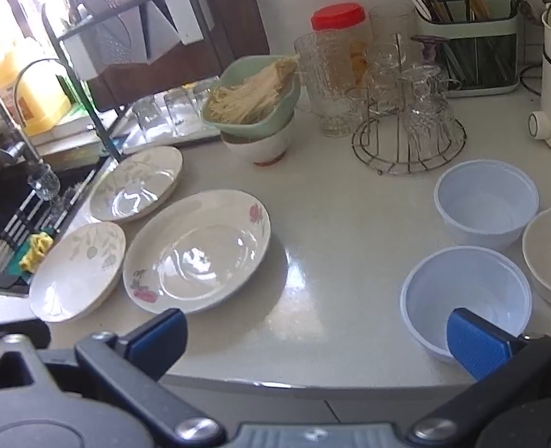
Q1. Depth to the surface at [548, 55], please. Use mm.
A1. About 397 millimetres from the camera.

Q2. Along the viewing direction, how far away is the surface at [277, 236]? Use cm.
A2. About 51.0 centimetres.

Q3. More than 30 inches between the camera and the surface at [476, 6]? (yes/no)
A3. no

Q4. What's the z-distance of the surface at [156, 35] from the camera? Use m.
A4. 0.610 metres.

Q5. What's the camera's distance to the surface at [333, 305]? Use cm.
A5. It's 41.4 centimetres away.

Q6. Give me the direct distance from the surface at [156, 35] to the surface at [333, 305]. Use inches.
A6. approx 20.3 inches

